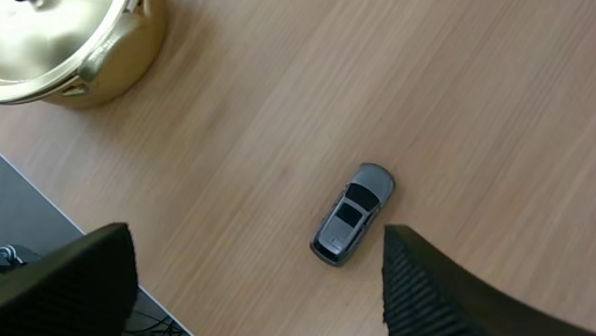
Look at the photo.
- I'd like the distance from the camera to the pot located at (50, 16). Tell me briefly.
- 297 mm.
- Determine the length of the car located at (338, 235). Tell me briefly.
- Around 67 mm long.
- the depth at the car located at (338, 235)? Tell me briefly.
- Roughly 267 mm.
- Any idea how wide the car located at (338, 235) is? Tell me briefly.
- That'd be about 25 mm.
